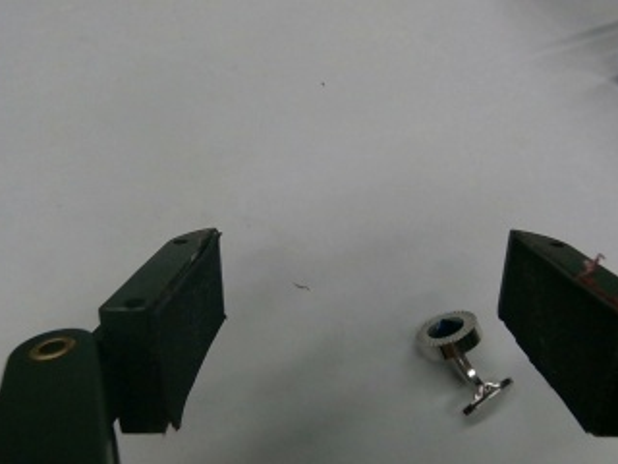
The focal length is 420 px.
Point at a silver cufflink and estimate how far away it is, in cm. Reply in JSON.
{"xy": [449, 335], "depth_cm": 11.8}
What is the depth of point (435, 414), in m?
0.118
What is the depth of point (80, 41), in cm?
20.1
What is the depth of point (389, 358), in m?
0.126
